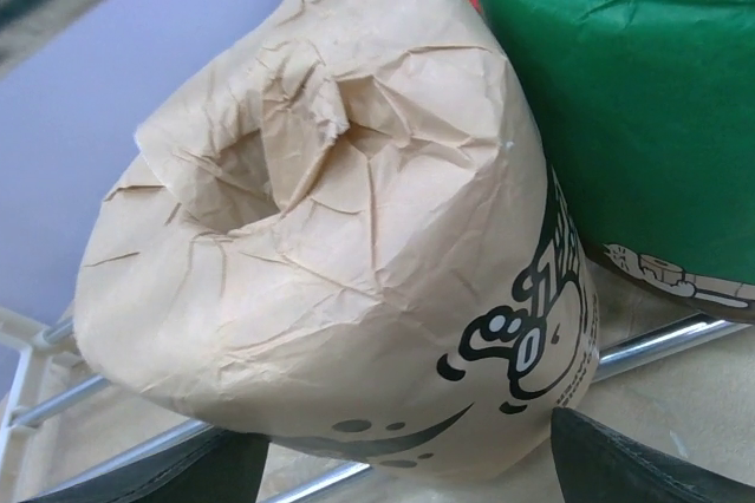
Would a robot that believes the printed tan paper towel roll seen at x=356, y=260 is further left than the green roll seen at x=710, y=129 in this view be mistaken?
no
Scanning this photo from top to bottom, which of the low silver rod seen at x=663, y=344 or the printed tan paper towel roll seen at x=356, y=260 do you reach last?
the low silver rod
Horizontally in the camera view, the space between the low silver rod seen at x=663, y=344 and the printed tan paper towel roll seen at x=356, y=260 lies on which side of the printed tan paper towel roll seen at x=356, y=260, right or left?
right
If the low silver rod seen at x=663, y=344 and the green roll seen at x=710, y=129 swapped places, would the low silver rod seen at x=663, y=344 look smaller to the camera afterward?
no
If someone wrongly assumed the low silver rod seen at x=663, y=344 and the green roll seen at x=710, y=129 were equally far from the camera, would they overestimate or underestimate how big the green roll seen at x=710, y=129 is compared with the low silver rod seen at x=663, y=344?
overestimate
